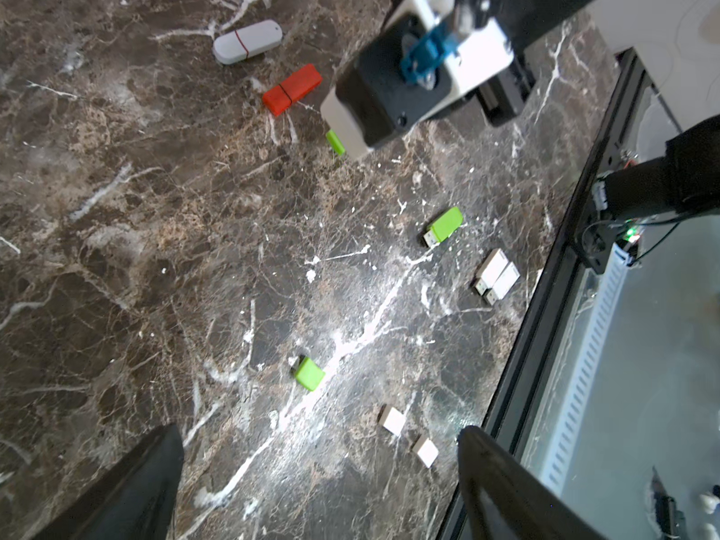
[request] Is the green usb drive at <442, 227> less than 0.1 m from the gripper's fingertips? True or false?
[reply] False.
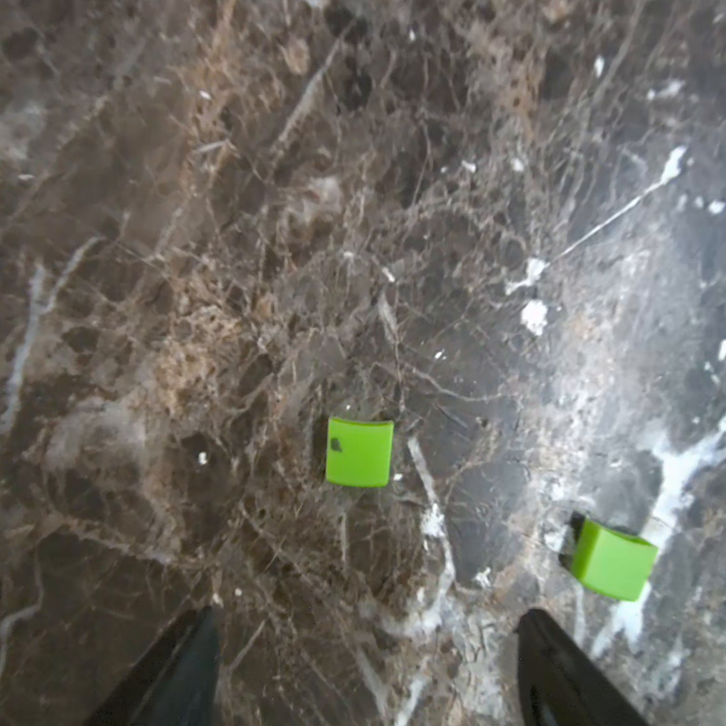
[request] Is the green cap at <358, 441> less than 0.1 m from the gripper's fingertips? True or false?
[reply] True.
